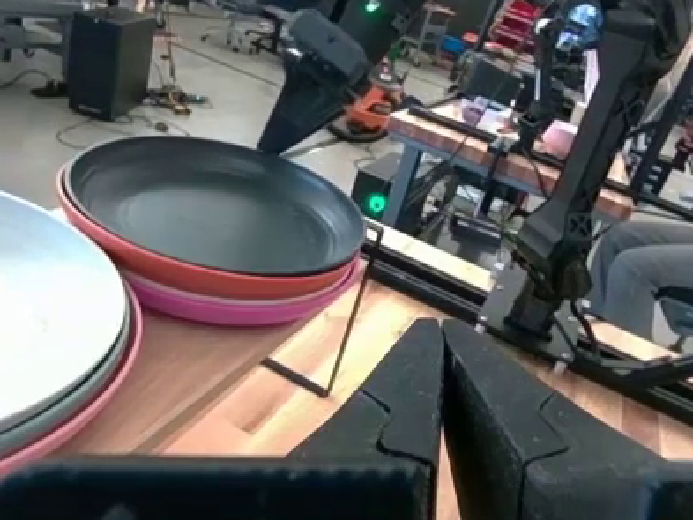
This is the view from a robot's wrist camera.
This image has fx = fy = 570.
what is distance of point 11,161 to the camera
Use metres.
2.70 metres, roughly.
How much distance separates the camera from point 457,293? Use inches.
Its depth is about 31 inches.
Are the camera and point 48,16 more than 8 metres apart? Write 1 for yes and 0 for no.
0
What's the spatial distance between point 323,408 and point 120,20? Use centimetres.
342 centimetres or so.
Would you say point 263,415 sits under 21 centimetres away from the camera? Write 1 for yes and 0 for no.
0
